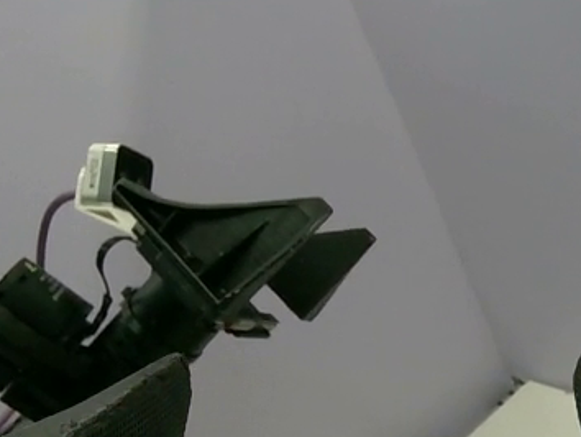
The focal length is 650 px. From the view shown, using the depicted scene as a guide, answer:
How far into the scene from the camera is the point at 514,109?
2.639 ft

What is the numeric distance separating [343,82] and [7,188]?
18.52 inches

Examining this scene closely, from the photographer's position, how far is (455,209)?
100.7cm

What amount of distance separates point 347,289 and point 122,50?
44.1 cm

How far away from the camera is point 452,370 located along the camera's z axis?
1.055 metres

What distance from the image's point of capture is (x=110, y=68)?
839 millimetres

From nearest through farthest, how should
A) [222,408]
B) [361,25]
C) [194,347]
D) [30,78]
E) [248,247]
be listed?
[248,247], [194,347], [30,78], [222,408], [361,25]

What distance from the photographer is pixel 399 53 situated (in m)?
0.945

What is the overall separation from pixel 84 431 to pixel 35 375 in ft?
1.112

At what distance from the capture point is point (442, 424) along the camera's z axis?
1.044m

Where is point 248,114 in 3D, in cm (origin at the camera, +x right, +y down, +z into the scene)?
(-5.4, -14.0, 91.2)

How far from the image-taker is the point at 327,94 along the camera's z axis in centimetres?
96.5

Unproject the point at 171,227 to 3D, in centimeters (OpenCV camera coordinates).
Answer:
(-6.6, 0.6, 37.9)

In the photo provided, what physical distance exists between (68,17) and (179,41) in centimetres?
13.0

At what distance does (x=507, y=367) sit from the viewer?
1.095m

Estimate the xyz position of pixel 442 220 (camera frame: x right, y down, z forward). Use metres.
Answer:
(0.251, 0.004, 1.050)

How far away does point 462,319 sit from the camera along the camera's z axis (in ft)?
3.496

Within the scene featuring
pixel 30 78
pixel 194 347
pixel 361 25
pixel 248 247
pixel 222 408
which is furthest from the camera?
pixel 361 25

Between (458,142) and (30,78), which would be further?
(458,142)

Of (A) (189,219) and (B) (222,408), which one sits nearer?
(A) (189,219)

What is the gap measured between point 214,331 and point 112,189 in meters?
0.102

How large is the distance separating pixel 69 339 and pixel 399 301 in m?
0.673

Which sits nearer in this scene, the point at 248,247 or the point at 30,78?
the point at 248,247
